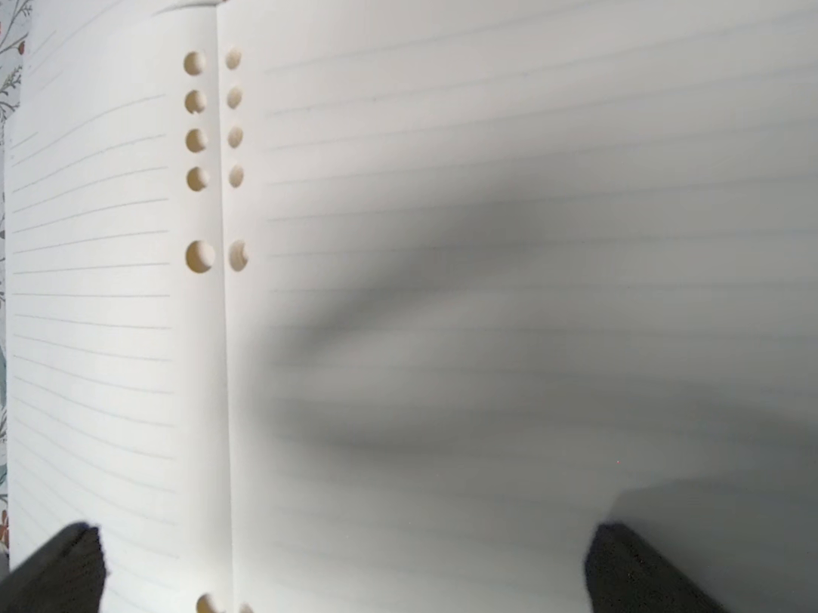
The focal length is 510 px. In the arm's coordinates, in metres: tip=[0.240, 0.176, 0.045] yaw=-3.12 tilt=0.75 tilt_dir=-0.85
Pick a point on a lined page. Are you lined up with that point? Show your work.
Lined page: at (113, 315)
Spot straight below the gripper: (411, 505)
Gap right in the picture ≈ -0.093 m
Gap up in the picture ≈ 0.039 m
Picture right, in the arm's axes = (cos(yaw), sin(yaw)) = (cos(-3.12), sin(-3.12)) = (-1.000, -0.022)
Picture up, in the arm's axes = (-sin(yaw), cos(yaw)) = (0.022, -1.000)
Move = gap right × picture right + gap up × picture up = -0.093 × (-1.000, -0.022) + 0.039 × (0.022, -1.000) = (0.094, -0.037) m
Goal = tip + move = (0.240, 0.176) + (0.094, -0.037) = (0.334, 0.139) m
Length of the move = √(0.094² + (-0.037)²) = 0.101 m
Lined up (within 0.02 m)? 0.101 ≥ 0.02, so no
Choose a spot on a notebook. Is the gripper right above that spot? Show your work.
Notebook: at (551, 177)
Spot straight below the gripper: (411, 505)
Gap right in the picture ≈ 0.033 m
Gap up in the picture ≈ 0.066 m
Picture right, in the arm's axes = (cos(yaw), sin(yaw)) = (cos(-3.12), sin(-3.12)) = (-1.000, -0.022)
Picture up, in the arm's axes = (-sin(yaw), cos(yaw)) = (0.022, -1.000)
Move = gap right × picture right + gap up × picture up = 0.033 × (-1.000, -0.022) + 0.066 × (0.022, -1.000) = (-0.032, -0.067) m
Goal = tip + move = (0.240, 0.176) + (-0.032, -0.067) = (0.208, 0.109) m
Length of the move = √((-0.032)² + (-0.067)²) = 0.074 m
Lined up (within 0.02 m)? 0.074 ≥ 0.02, so no
